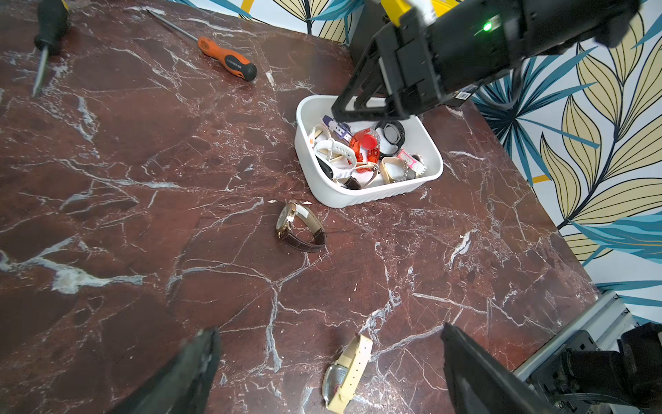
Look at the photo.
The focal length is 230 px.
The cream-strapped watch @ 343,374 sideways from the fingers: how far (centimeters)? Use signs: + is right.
+1.4
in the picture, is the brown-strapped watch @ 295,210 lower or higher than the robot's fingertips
higher
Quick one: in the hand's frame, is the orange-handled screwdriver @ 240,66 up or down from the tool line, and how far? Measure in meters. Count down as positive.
-0.107
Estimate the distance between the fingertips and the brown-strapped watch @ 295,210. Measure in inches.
7.9
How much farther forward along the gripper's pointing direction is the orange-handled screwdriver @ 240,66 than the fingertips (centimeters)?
36.9
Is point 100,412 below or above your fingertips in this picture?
below
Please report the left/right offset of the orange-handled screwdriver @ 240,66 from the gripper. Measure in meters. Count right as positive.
-0.146
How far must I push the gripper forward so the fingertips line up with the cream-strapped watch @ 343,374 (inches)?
3.2
